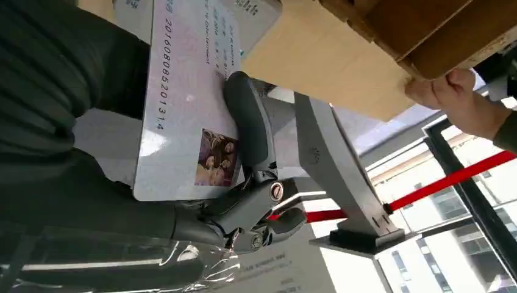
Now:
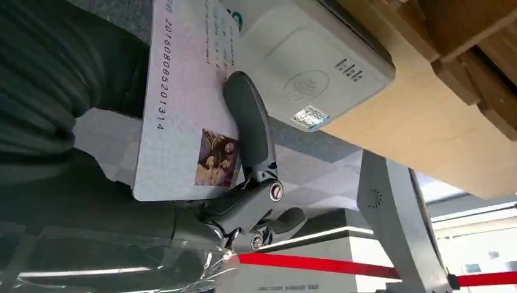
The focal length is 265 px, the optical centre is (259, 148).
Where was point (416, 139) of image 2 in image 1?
[318, 72]
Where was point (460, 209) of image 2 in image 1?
[387, 154]
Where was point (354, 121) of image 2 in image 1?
[267, 61]
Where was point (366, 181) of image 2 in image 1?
[304, 142]
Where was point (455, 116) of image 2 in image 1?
[340, 46]
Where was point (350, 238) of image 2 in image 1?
[304, 202]
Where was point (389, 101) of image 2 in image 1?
[288, 38]
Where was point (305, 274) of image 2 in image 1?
[272, 247]
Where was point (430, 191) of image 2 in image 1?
[360, 144]
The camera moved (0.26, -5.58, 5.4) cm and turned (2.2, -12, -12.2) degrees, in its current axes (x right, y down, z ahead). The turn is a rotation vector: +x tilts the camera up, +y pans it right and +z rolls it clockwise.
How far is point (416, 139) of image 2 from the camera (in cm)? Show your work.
Match in image 1: (318, 72)
Lens distortion: small
Corrected for the turn = (318, 72) rotated by (-2.2, 12, 12.2) degrees = (394, 99)
Disparity in y = 99 - 139 = -40 px
Pixels from centre = 99 - 148 = -49 px
Depth = (focal length * move down - pixels from centre * move ahead) / disparity = (265 * (-5.58) - (-49) * 5.4) / (-40) = (-1478.7 - (-264.6)) / (-40) = -1214.1 / (-40) = 30.4 cm
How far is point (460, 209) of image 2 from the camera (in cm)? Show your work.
Match in image 1: (387, 154)
Lens distortion: small
Corrected for the turn = (387, 154) rotated by (-2.2, 12, 12.2) degrees = (458, 203)
Disparity in y = 203 - 209 = -6 px, too small to triangulate
Depth ~ 262.9 cm
